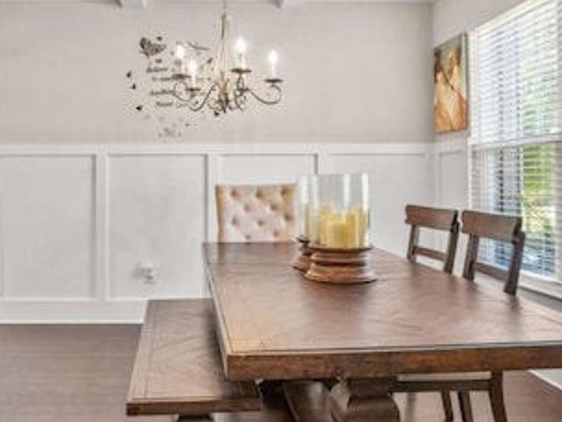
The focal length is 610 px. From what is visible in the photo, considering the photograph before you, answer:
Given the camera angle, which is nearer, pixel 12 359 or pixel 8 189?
pixel 12 359

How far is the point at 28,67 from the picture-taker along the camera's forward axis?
463 centimetres

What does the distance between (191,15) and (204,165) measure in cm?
120

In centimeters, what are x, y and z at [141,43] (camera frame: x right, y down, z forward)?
(-111, -133, 472)

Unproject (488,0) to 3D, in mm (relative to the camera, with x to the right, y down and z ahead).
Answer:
(1369, -1406, 4215)

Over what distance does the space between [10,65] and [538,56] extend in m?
3.75

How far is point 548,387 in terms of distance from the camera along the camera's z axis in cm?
351

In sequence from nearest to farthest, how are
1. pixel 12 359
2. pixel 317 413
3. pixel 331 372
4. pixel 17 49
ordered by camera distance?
pixel 331 372 → pixel 317 413 → pixel 12 359 → pixel 17 49

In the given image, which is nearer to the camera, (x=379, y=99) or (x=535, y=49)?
(x=535, y=49)

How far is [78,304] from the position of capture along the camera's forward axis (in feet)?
15.4

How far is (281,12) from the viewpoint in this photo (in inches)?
194

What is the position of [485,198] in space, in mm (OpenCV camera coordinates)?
(1400, -91, 4459)

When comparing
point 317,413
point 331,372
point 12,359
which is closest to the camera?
point 331,372

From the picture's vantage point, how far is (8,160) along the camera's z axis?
182 inches

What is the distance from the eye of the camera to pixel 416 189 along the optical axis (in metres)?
5.19

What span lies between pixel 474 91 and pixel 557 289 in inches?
64.3

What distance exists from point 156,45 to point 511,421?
11.5 ft

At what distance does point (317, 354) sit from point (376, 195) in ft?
12.5

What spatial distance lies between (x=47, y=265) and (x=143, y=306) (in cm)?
83

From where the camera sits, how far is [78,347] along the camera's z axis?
4.02 m

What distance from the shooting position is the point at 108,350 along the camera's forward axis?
3.94 metres

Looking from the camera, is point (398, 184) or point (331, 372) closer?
point (331, 372)

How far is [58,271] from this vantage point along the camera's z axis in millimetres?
4695
